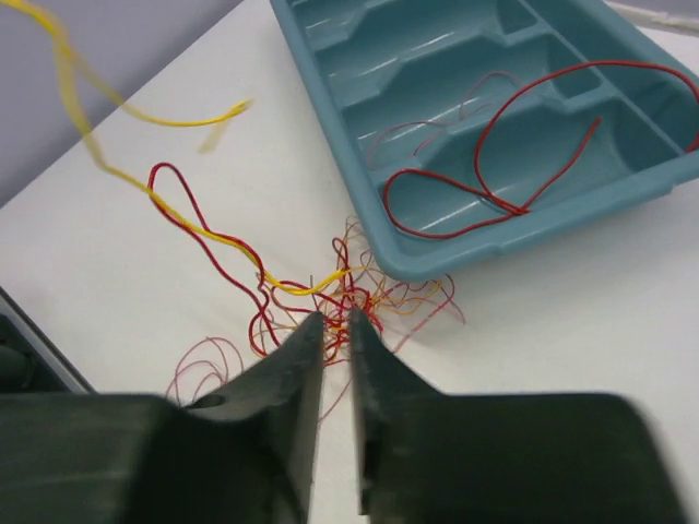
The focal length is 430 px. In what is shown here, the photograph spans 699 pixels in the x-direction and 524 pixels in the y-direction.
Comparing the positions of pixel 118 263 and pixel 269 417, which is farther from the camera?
pixel 118 263

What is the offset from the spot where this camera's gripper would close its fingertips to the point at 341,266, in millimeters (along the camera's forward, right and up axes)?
(282, -5, 17)

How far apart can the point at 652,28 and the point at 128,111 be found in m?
0.709

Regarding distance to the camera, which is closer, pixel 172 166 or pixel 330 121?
pixel 330 121

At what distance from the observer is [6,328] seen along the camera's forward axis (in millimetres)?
459

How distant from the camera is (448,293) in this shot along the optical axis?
0.395 m

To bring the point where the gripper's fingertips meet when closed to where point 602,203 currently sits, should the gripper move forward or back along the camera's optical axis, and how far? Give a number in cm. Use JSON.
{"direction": "forward", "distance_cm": 16.1}

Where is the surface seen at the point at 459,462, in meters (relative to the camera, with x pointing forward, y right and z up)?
(0.031, 0.008, -0.014)

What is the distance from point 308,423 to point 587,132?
438 mm

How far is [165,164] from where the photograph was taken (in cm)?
55.4

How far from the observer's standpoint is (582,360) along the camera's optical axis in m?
0.345

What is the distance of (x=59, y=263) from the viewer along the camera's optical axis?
19.98 inches

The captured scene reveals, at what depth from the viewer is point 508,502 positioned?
0.029 m

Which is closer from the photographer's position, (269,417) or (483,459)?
(483,459)

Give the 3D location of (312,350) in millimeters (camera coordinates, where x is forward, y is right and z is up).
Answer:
(112, -10, -22)

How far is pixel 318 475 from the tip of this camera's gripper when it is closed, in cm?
24.1

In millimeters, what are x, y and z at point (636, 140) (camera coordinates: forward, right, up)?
(396, 264, 116)

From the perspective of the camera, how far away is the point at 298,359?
0.322ft

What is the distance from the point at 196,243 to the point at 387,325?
23.7cm

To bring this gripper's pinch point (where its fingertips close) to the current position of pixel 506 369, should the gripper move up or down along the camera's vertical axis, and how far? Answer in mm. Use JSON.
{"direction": "down", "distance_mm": 66}

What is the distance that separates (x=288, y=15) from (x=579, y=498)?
0.576 metres

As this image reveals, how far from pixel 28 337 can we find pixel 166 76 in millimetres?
423

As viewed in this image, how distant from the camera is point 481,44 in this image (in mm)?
461

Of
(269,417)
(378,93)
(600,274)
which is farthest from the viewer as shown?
(378,93)

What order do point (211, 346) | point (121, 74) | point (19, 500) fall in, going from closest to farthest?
point (19, 500), point (211, 346), point (121, 74)

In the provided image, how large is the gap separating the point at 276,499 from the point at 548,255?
383 mm

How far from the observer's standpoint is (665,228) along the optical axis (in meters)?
0.387
